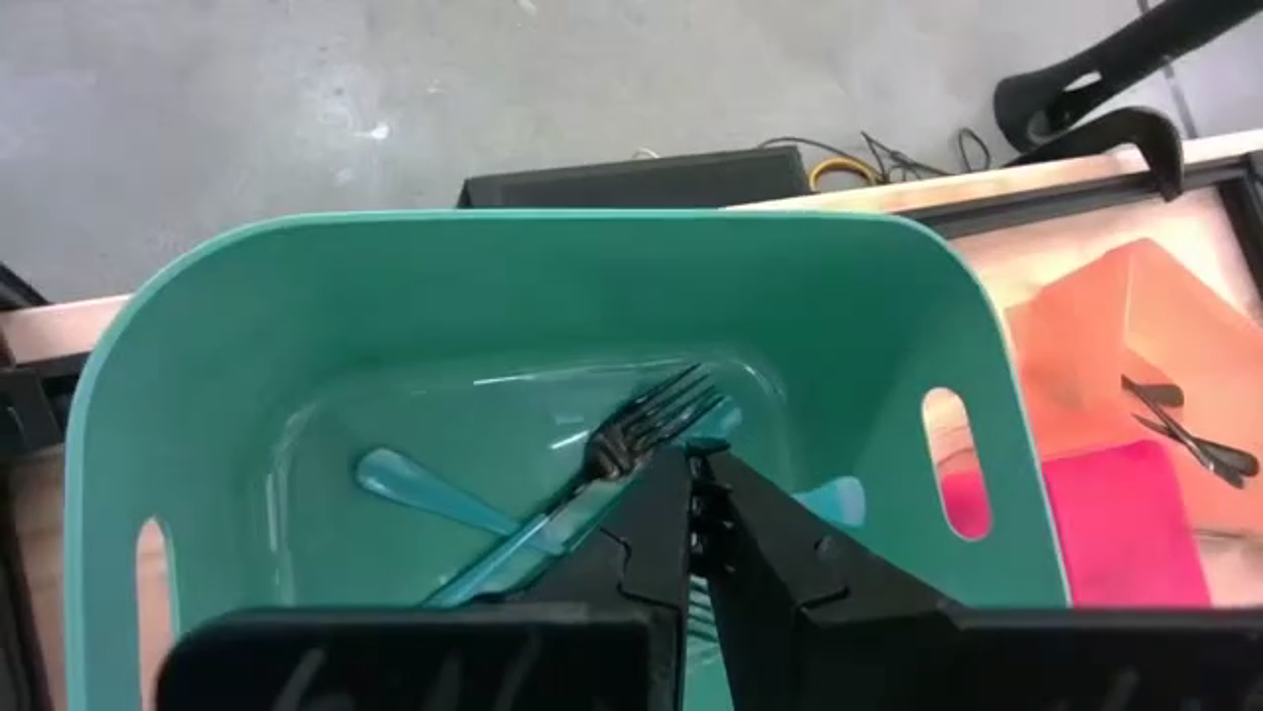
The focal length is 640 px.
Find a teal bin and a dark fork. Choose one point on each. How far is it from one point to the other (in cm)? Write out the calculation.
Teal bin: at (441, 336), depth ≈ 23.8 cm
Dark fork: at (664, 411), depth ≈ 30.1 cm
Offset in the image plane ≈ 9.2 cm
Depth offset = 30.1 − 23.8 = 6.3 cm
Straight-line distance = √(offset in the image plane² + depth offset²) = √(9.2² + 6.3²) = 11.2 cm
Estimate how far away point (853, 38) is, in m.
1.702
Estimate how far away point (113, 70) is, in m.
0.995
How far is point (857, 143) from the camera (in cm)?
162.3
